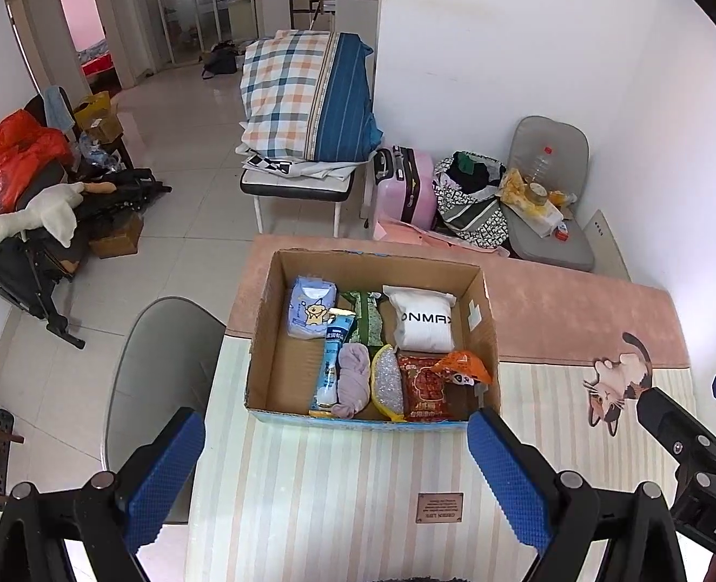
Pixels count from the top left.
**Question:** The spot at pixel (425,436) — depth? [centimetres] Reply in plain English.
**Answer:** Roughly 47.0 cm from the viewpoint.

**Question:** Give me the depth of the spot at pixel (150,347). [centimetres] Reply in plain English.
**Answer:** 41.0 cm.

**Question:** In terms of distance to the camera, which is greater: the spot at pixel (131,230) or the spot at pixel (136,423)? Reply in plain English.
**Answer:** Looks like the spot at pixel (131,230).

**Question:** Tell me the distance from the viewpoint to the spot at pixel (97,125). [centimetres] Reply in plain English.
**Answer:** 127.0 cm, roughly.

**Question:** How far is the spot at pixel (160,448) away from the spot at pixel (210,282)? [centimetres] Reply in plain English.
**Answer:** They're about 146.2 cm apart.

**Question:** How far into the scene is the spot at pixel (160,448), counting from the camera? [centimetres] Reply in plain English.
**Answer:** About 7.7 cm from the camera.

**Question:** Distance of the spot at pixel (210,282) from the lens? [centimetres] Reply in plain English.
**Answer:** It's roughly 140.2 cm from the lens.

